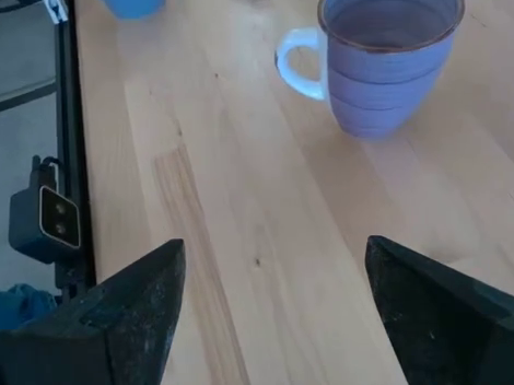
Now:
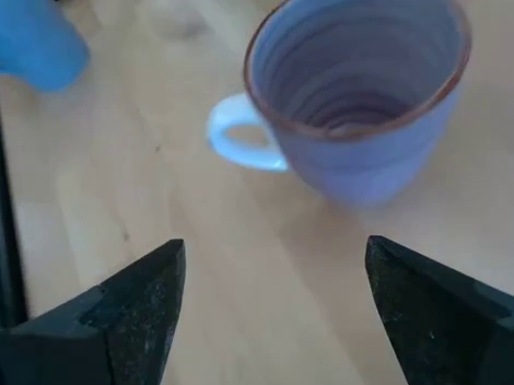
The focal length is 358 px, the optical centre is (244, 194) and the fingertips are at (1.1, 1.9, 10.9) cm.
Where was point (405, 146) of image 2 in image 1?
[416, 70]
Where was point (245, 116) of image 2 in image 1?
[307, 40]
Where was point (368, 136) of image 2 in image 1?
[391, 53]
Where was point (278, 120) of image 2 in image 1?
[332, 35]
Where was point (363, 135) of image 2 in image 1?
[389, 52]
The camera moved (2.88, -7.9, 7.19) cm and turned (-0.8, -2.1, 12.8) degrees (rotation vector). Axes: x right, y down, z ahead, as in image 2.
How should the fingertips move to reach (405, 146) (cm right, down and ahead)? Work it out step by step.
Same point in image 1: (416, 70)
Lens distortion: small
With the camera's turn undone = (416, 70) rotated by (0.8, 2.1, -12.8) degrees = (400, 25)
Shift in y = 25 − 146 = -121 px
Pixels from centre = 25 − 194 = -169 px
Depth = (focal length × move down − pixels from centre × move ahead) ÷ shift = (358 × (-7.9) − (-169) × 7.19) ÷ (-121) = (-2828.2 − (-1215.11)) ÷ (-121) = -1613.09 ÷ (-121) = 13.3 cm
Right of the camera = (x − centre x) × depth ÷ focal length = (405 − 244) × 13.3 ÷ 358 = 6.0 cm
Down from the camera = (y − centre y) × depth ÷ focal length = (146 − 194) × 13.3 ÷ 358 = -1.8 cm
Offset = (right, down, depth) − fingertips = (6.0, -1.8, 13.3) − (1.1, 1.9, 10.9) = (4.9, -3.7, 2.4) cm
Is that point where the fingertips would close? no
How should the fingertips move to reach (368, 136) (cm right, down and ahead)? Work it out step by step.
Same point in image 1: (391, 53)
Lens distortion: small
With the camera's turn undone = (391, 53) rotated by (0.8, 2.1, -12.8) degrees = (371, 14)
Shift in y = 14 − 136 = -122 px
Pixels from centre = 14 − 194 = -180 px
Depth = (focal length × move down − pixels from centre × move ahead) ÷ shift = (358 × (-7.9) − (-180) × 7.19) ÷ (-122) = (-2828.2 − (-1294.2)) ÷ (-122) = -1534 ÷ (-122) = 12.6 cm
Right of the camera = (x − centre x) × depth ÷ focal length = (368 − 244) × 12.6 ÷ 358 = 4.4 cm
Down from the camera = (y − centre y) × depth ÷ focal length = (136 − 194) × 12.6 ÷ 358 = -2.0 cm
Offset = (right, down, depth) − fingertips = (4.4, -2.0, 12.6) − (1.1, 1.9, 10.9) = (3.3, -3.9, 1.7) cm
Is that point where the fingertips would close? no
